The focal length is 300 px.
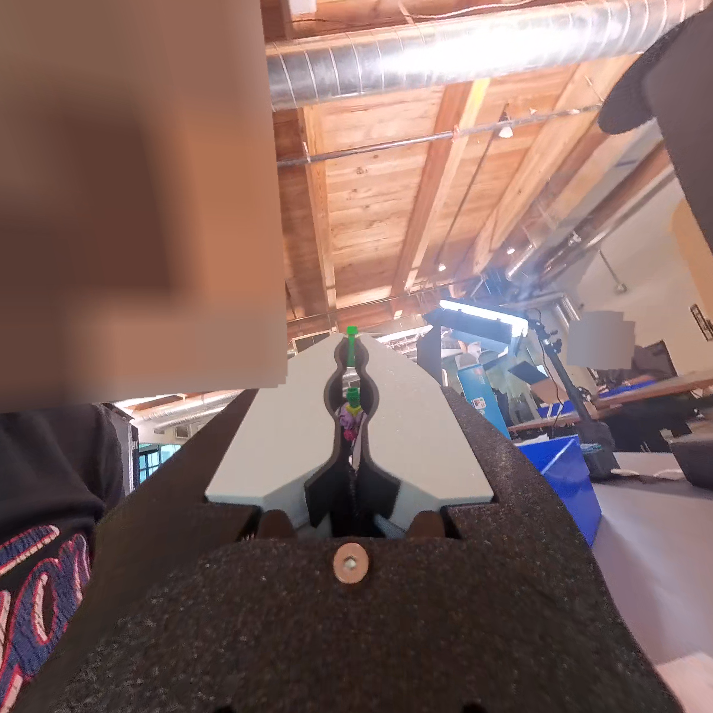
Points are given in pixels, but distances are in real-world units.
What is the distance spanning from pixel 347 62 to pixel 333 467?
206.5cm

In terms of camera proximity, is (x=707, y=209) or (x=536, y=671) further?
(x=707, y=209)

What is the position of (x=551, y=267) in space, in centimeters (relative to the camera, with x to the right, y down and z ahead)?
(297.3, -136.0, 455.7)

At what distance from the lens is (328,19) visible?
6.257ft

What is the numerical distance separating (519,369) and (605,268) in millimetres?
3527

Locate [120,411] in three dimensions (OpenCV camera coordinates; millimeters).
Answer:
(-1136, 266, 1442)

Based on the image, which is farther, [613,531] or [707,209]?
[707,209]

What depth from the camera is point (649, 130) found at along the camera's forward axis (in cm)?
244.5

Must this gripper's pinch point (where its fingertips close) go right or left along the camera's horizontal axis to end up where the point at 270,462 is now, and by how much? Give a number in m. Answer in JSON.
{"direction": "left", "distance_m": 0.019}

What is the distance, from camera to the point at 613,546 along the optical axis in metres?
0.320

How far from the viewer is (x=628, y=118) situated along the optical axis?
1271mm

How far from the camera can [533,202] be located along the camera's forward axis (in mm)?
3829

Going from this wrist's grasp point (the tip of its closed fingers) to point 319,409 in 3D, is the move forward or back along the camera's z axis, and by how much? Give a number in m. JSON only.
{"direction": "back", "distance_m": 0.058}

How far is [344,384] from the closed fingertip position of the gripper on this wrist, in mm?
33

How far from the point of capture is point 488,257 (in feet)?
14.946

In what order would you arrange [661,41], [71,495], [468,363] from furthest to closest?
1. [661,41]
2. [468,363]
3. [71,495]

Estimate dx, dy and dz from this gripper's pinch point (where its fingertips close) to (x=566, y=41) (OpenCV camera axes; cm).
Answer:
(116.7, -173.7, 151.2)

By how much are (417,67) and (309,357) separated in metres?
2.144

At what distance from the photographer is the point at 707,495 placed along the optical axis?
1.227ft

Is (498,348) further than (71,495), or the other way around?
(498,348)

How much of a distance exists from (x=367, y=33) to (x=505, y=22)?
2.444ft

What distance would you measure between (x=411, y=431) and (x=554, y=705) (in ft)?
0.164

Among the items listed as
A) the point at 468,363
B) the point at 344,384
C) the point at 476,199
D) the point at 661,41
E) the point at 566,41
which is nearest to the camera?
the point at 344,384

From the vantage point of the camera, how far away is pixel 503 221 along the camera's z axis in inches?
157.13

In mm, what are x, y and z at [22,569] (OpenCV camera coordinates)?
(-214, 136, 191)

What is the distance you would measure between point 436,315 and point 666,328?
4.996 metres

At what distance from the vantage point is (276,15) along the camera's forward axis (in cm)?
181.1
